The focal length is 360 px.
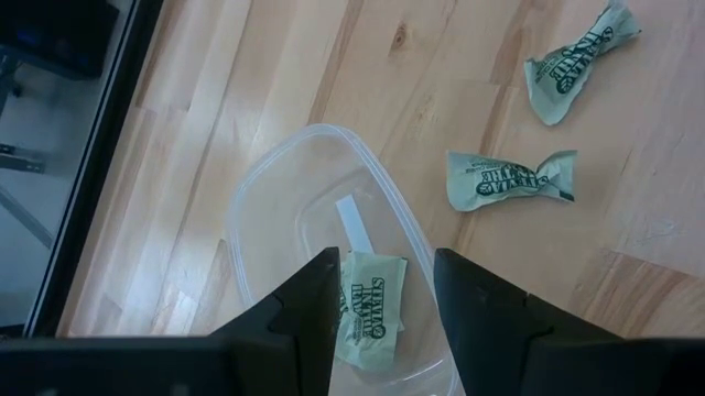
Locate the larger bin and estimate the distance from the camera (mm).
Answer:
(274,209), 242 mm

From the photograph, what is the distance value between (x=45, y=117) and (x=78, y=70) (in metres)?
0.623

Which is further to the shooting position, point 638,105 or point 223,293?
point 223,293

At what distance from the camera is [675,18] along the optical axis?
0.151 m

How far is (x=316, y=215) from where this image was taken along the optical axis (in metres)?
0.225

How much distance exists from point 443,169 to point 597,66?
0.275ft

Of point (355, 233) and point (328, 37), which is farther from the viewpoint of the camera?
point (328, 37)

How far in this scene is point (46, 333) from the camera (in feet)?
1.149

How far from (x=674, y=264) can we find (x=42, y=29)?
2516mm

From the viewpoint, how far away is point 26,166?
2.197 m

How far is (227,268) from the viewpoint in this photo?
10.04 inches

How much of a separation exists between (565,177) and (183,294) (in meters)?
0.267

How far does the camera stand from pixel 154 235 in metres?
0.300

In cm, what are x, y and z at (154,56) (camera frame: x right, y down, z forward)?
(-19.3, -14.0, 34.0)

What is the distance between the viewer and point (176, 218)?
29.0cm

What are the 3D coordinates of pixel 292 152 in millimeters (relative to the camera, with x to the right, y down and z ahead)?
(-43, -33, 241)

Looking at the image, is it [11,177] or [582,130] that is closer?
[582,130]

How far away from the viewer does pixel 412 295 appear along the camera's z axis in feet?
0.618
